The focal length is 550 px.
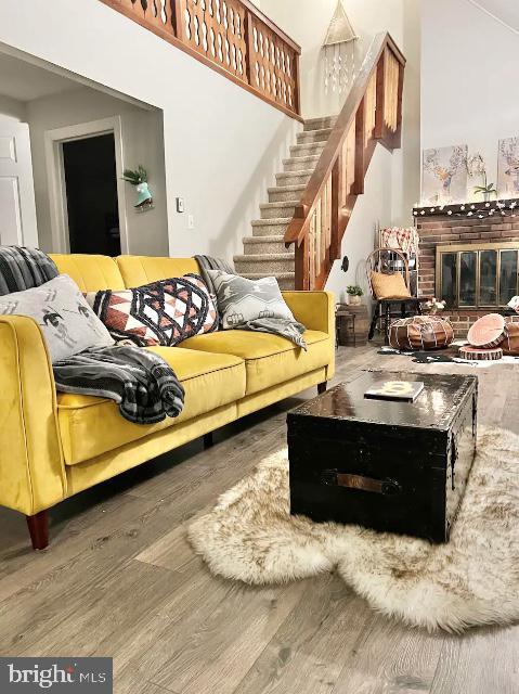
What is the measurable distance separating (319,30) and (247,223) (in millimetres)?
3393

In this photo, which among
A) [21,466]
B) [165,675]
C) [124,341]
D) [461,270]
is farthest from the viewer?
[461,270]

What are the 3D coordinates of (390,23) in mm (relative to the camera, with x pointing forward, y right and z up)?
(6949, 1657, 4088)

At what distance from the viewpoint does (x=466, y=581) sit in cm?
138

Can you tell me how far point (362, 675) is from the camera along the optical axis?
3.68 feet

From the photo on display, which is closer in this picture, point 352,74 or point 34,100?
point 34,100

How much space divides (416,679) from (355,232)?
216 inches

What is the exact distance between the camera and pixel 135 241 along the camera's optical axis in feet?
14.9

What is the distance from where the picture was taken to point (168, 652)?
1208mm

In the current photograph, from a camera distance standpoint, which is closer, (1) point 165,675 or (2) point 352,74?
(1) point 165,675

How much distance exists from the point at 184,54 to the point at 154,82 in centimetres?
52

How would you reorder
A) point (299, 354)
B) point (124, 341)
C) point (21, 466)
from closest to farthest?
point (21, 466), point (124, 341), point (299, 354)

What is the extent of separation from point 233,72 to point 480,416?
3.98 meters

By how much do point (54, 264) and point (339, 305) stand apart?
3.84 meters

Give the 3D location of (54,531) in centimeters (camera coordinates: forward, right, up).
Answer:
(180, -67, -60)

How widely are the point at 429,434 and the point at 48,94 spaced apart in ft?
16.2

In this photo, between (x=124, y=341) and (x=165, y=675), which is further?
(x=124, y=341)

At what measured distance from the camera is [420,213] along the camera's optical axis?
6891mm

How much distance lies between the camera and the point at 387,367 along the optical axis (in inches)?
175

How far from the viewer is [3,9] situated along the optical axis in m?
3.13

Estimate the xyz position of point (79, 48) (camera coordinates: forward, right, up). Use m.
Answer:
(3.61, -1.18, 1.96)

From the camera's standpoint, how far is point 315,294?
11.3 ft

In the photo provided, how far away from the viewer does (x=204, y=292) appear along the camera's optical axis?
3.10 metres
